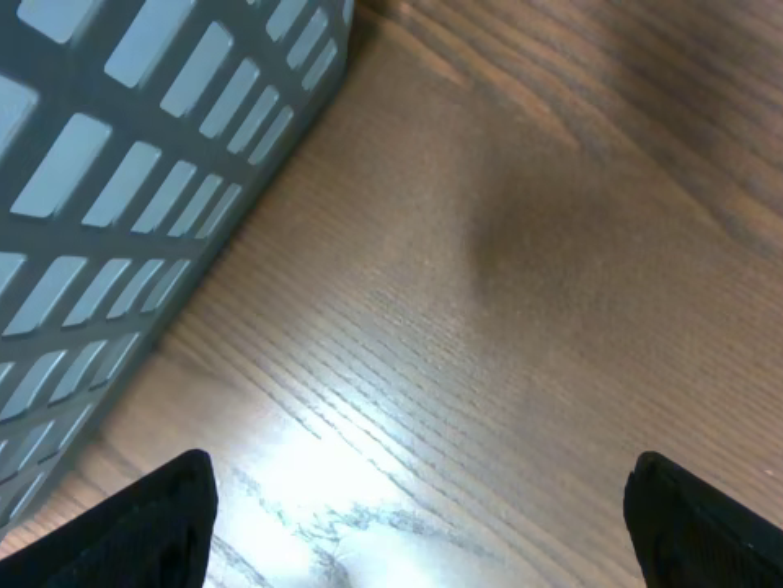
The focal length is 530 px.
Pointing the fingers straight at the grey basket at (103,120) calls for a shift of 2.8 inches left and 2.2 inches up.
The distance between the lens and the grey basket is 4.7 inches.
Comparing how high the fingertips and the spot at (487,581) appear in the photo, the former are higher.
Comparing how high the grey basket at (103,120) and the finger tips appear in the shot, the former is higher.
